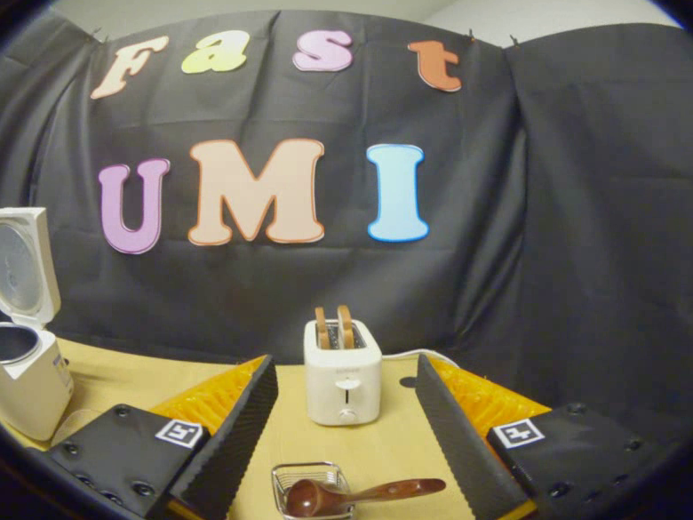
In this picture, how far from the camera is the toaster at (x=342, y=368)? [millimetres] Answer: It's 380 millimetres away.
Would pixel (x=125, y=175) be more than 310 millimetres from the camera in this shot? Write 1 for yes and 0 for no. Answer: 1
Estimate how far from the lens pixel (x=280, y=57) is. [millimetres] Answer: The depth is 665 millimetres.
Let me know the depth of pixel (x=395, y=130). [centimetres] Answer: Around 73 centimetres.
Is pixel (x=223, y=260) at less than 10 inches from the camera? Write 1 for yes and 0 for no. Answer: 0
